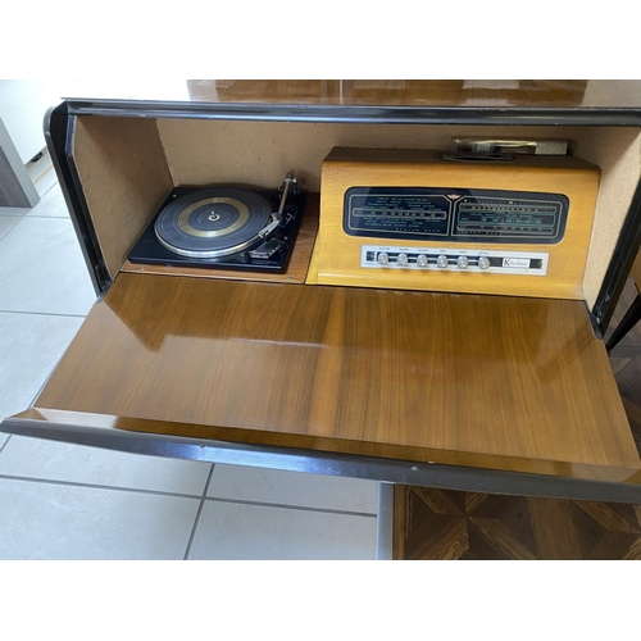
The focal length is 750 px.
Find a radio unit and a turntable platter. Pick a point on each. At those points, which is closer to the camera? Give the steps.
Radio unit: pixel (454, 222), depth ≈ 152.7 cm
Turntable platter: pixel (212, 222), depth ≈ 172.4 cm
Depths: 152.7 < 172.4
Closer to the camera: radio unit
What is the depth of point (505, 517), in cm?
195.5
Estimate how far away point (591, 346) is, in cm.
144.6
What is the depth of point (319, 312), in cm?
154.4
